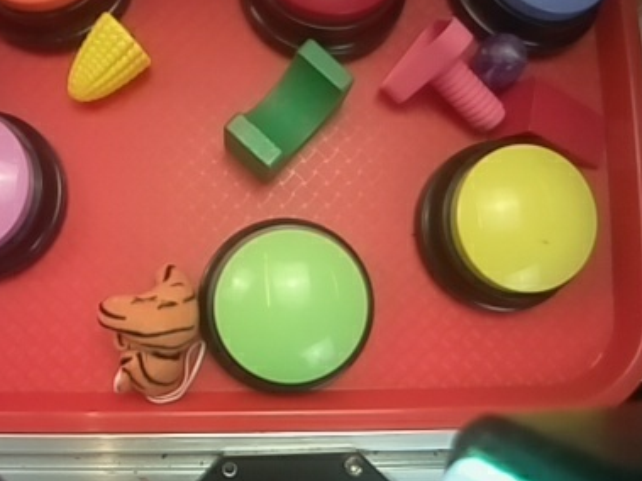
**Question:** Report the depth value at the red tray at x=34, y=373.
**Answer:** 25.6 centimeters, roughly.

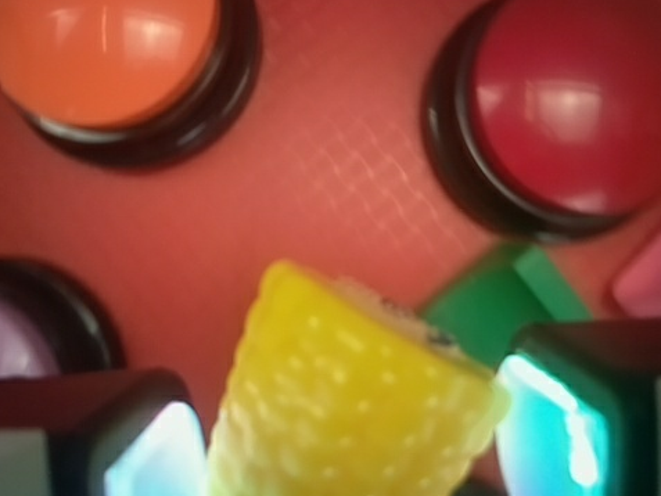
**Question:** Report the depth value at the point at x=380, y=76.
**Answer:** 15.4 centimeters, roughly.

